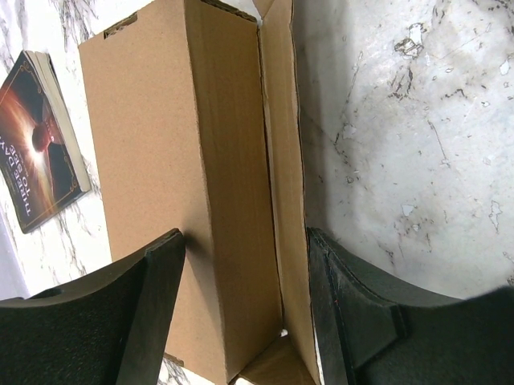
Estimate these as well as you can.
Operator: Which way should I slide the crop box to centre the dark book, left or right?
Options: left | right
Robot: left
Operator: In a left-right flipped copy of this image, is the gripper to the left or right of the dark book?
Options: right | left
Robot: left
